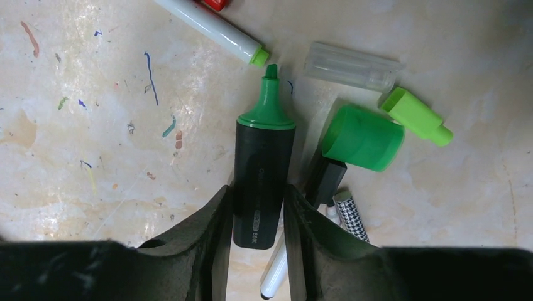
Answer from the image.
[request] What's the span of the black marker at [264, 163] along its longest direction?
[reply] Around 95 millimeters
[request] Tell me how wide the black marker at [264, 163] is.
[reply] Around 26 millimeters
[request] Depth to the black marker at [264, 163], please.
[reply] Around 126 millimeters
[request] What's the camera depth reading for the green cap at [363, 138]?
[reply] Around 125 millimeters
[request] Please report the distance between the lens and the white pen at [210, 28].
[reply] Around 113 millimeters
